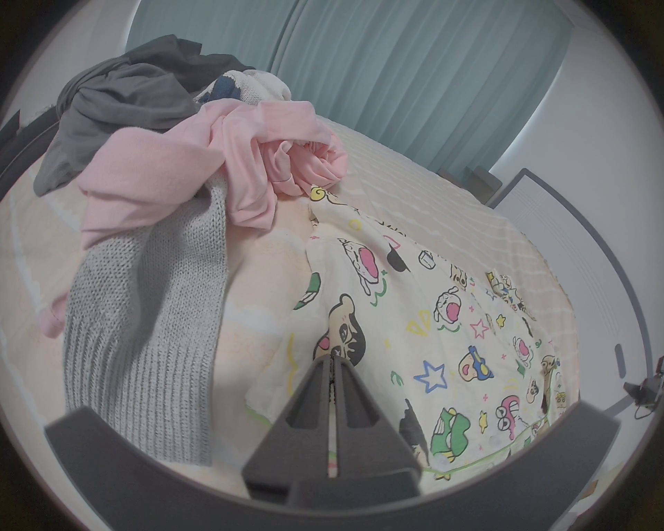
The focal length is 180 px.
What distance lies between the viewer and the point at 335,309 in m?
0.113

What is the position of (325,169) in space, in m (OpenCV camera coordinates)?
(-0.006, -0.107, 0.186)

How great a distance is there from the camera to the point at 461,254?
298mm

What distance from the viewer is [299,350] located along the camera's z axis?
0.099m

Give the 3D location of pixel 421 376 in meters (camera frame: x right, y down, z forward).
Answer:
(0.066, 0.081, 0.109)

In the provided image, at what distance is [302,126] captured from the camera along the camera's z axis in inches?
5.30

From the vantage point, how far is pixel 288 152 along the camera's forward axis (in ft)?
0.510

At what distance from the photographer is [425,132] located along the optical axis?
955 millimetres

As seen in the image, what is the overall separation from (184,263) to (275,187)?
0.117m

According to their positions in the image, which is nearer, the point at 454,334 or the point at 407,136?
the point at 454,334

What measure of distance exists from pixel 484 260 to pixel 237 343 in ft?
1.622

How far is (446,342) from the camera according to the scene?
0.478 feet

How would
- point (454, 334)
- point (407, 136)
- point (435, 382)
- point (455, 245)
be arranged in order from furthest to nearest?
1. point (407, 136)
2. point (455, 245)
3. point (454, 334)
4. point (435, 382)

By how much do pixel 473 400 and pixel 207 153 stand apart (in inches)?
10.36

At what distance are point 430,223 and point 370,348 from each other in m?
0.317

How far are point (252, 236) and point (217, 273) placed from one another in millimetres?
52

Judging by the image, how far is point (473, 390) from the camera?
4.72 inches

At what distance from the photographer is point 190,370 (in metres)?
0.070

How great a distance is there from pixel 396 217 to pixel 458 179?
5.018 ft

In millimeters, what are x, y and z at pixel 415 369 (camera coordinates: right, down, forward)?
(62, 75, 112)

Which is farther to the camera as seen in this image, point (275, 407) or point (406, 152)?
point (406, 152)

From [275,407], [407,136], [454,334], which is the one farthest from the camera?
[407,136]
